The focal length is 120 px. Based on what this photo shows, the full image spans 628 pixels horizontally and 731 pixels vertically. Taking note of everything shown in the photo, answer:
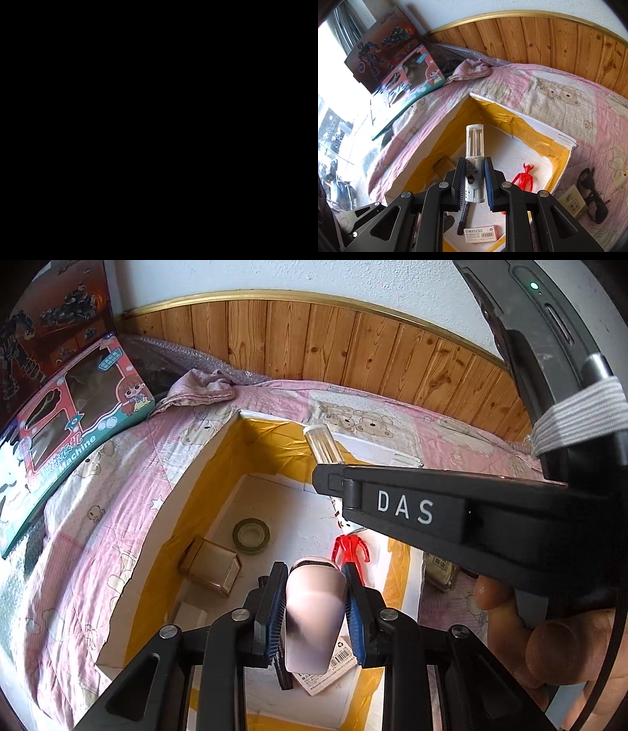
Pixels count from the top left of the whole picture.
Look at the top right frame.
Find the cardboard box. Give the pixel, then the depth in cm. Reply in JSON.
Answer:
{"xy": [525, 120], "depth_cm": 18.7}

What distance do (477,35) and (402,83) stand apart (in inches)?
15.90

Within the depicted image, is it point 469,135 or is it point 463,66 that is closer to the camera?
point 469,135

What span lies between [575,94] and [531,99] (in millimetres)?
159

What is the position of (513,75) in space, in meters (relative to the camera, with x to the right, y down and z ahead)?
(0.149, -0.187, 0.410)

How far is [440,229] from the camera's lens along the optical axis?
0.147 feet

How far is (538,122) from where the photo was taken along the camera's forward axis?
0.166m

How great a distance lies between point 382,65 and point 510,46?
0.649 meters

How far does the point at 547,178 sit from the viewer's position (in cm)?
20.8

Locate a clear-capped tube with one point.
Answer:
(474, 157)

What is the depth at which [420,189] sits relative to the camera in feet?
0.886

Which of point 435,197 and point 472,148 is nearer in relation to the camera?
point 435,197

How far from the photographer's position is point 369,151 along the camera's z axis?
0.468m

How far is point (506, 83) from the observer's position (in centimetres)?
40.3

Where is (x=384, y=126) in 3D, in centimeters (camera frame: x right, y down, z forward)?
(-40.8, -0.1, 46.7)

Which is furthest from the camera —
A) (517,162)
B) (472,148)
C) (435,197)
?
(517,162)

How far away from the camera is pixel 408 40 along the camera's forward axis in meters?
0.468

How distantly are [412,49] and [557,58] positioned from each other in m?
0.665

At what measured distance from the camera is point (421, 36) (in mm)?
488
